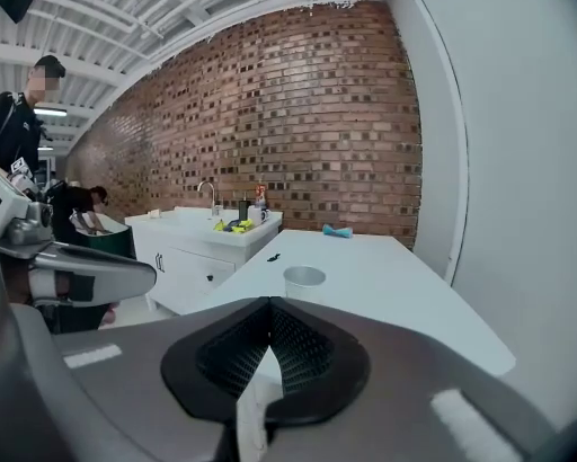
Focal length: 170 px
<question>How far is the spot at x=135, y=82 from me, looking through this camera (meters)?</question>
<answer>about 1.191 meters</answer>
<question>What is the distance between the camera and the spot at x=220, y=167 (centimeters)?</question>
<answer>about 114.0 centimeters</answer>
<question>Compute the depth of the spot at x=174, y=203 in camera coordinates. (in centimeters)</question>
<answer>about 135.0 centimeters</answer>
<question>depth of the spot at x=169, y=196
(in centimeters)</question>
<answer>about 134.9 centimeters</answer>
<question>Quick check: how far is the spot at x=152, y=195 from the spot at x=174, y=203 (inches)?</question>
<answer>about 15.0 inches</answer>
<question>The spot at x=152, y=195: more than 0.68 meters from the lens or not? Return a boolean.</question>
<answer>true</answer>
